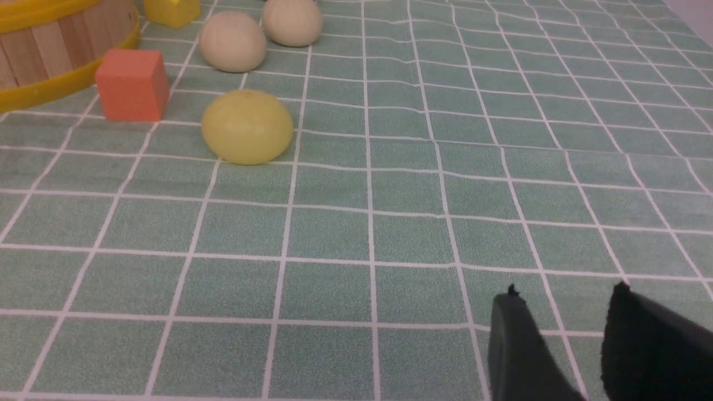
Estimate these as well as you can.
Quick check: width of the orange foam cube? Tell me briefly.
The estimated width of the orange foam cube is 4.6cm.
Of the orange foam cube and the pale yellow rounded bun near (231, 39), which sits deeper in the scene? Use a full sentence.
Checking the orange foam cube against the pale yellow rounded bun near (231, 39), the farther from the camera turns out to be the pale yellow rounded bun.
